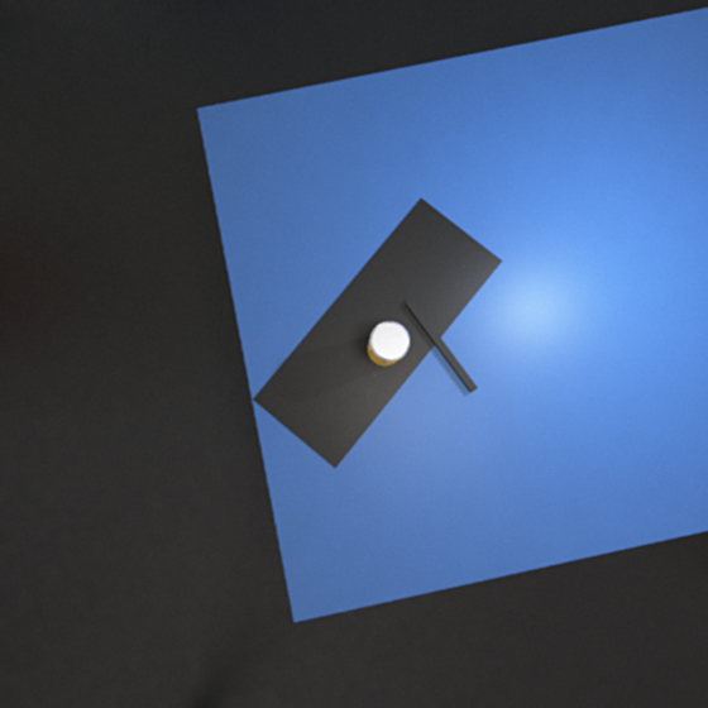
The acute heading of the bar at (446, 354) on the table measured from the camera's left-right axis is 54 degrees.
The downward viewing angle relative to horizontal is 84 degrees.
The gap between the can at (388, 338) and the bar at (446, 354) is 1.9 inches.
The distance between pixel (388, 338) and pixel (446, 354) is 6.4 inches.
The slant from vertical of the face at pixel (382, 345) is 89 degrees.
